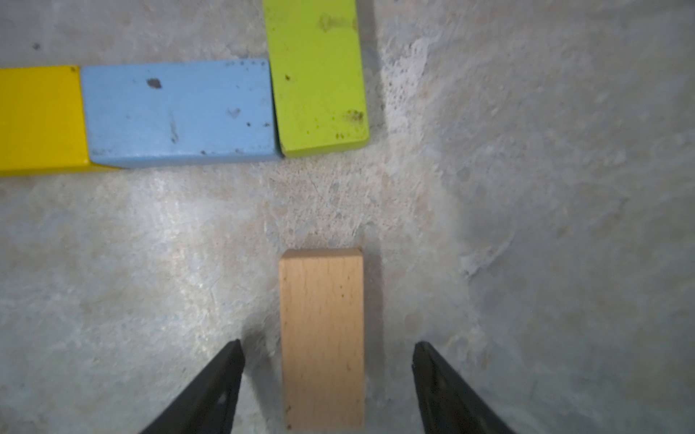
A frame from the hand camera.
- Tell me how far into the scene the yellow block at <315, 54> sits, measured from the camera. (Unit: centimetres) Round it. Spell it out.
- Eight centimetres.
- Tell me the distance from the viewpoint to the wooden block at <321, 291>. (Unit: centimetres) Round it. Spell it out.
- Nine centimetres.
